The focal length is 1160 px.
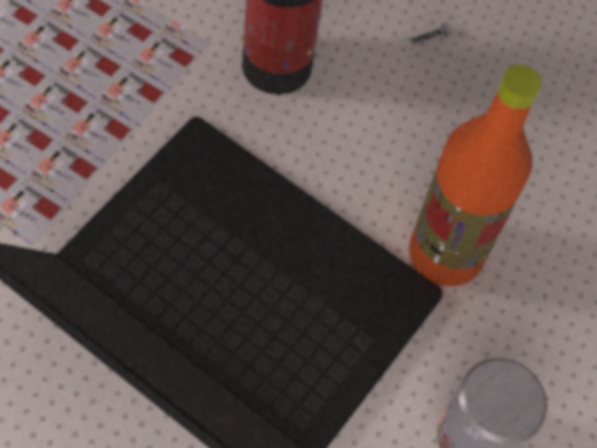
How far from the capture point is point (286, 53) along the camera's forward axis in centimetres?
115.6

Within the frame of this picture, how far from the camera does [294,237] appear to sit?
1134mm

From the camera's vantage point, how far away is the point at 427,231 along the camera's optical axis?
3.539 ft

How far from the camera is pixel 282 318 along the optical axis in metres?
1.095

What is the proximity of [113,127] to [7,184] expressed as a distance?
0.397 ft

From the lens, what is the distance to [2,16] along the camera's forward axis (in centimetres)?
123.9

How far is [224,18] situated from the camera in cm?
126.1

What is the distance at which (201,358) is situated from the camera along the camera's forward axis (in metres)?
1.070

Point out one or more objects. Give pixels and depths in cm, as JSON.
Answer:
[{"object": "bottle", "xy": [476, 184], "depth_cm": 96.8}]

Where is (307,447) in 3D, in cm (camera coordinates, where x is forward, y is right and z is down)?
(104.1, 0.8, 19.7)

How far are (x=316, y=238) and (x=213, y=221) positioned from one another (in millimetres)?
101

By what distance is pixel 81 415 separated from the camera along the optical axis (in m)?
1.050

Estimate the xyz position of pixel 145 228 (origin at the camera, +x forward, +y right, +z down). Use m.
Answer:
(1.124, -0.148, 0.004)
